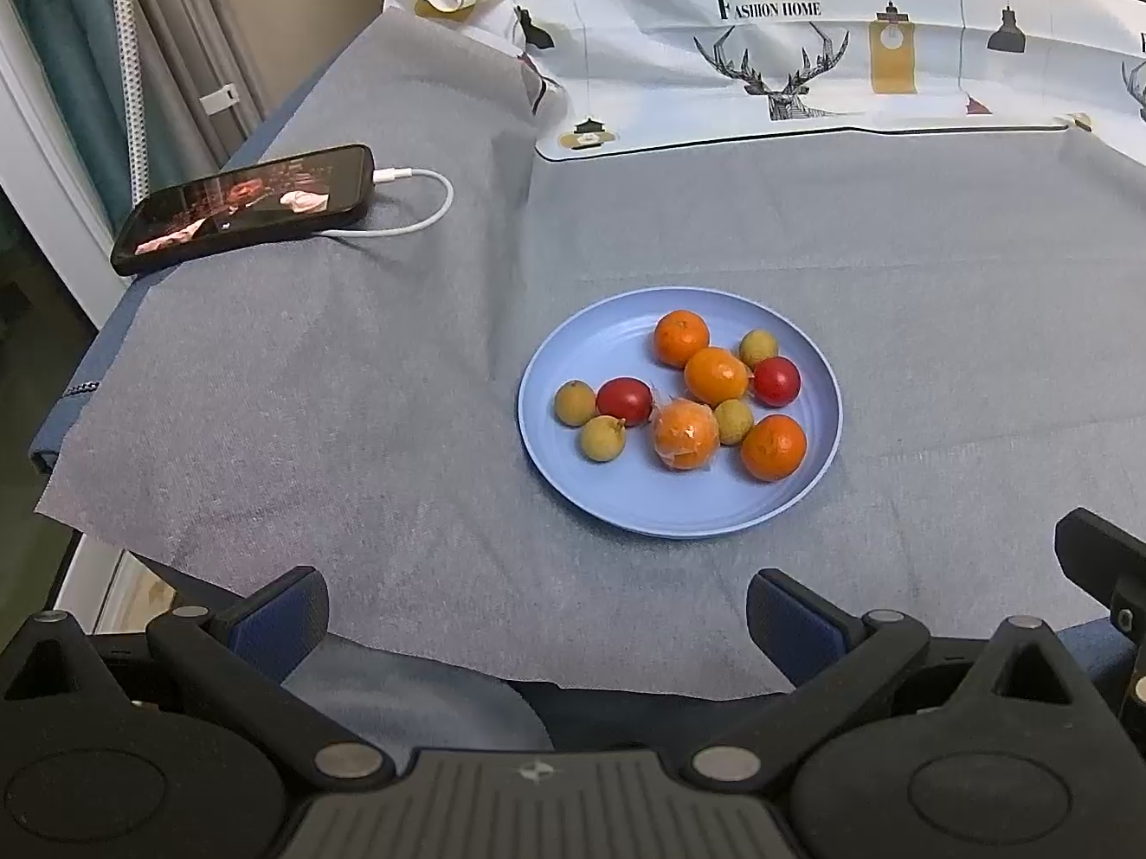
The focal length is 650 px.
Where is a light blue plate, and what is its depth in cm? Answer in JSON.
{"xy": [561, 464], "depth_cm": 38.1}
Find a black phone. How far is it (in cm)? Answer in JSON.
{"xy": [245, 208], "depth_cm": 32.7}
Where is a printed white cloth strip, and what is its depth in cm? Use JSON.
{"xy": [864, 66], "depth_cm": 62.4}
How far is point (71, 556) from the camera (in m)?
0.833
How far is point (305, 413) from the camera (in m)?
0.273
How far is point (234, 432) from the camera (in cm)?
25.2
